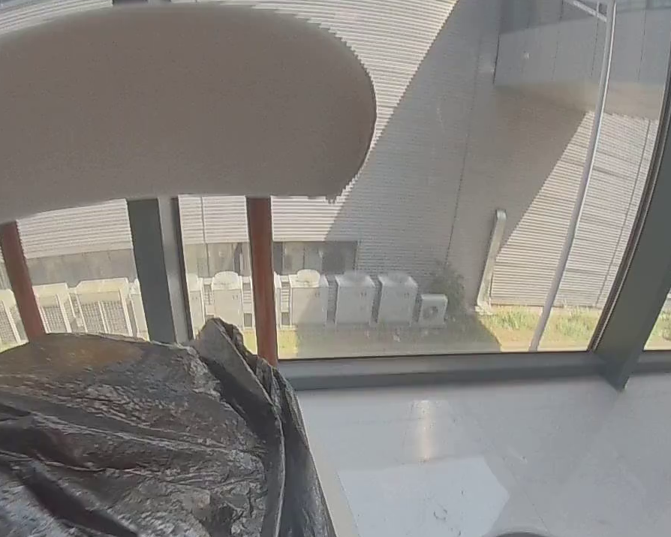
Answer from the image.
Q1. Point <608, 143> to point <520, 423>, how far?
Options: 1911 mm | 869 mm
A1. 869 mm

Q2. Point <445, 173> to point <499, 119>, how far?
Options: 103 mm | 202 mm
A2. 202 mm

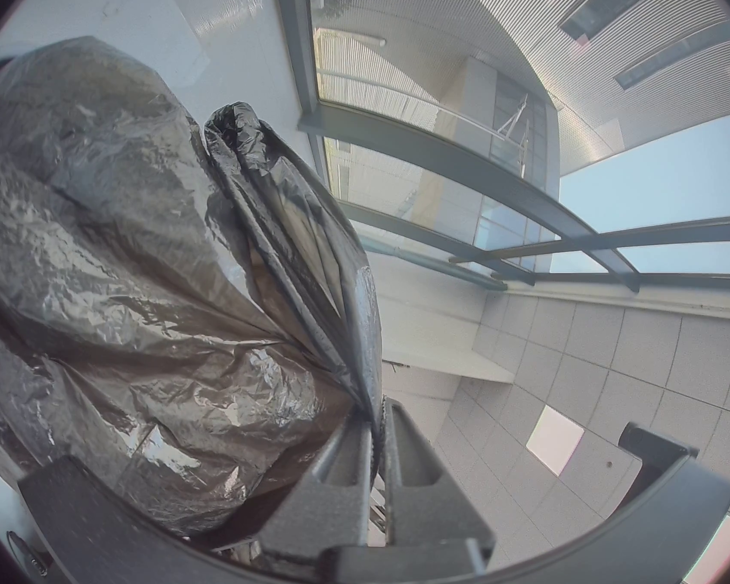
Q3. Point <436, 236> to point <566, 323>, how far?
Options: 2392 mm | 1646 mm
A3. 1646 mm

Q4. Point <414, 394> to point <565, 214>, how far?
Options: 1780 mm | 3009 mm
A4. 3009 mm

